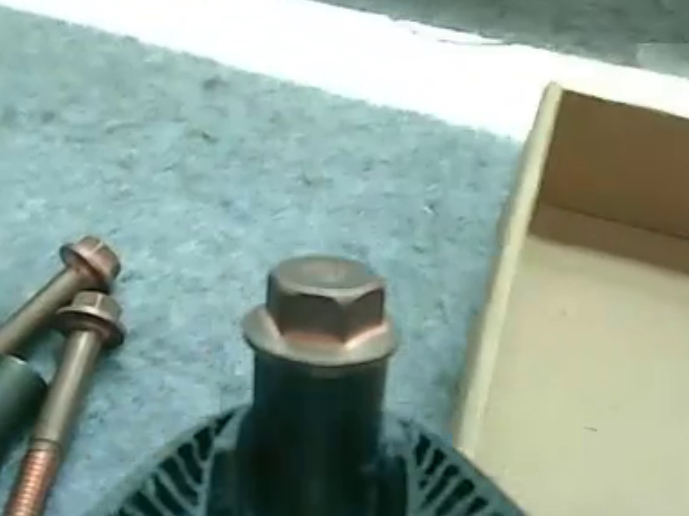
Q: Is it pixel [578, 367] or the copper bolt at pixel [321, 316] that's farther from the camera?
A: pixel [578, 367]
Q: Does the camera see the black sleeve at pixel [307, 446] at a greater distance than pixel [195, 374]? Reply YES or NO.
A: NO
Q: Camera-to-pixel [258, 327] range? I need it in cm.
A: 11.0 cm
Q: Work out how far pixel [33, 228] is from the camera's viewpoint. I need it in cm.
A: 26.8 cm
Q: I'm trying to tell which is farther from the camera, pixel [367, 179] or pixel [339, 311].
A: pixel [367, 179]
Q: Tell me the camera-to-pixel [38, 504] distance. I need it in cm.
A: 20.4 cm
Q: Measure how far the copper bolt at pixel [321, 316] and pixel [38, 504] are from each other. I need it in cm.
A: 13.5 cm
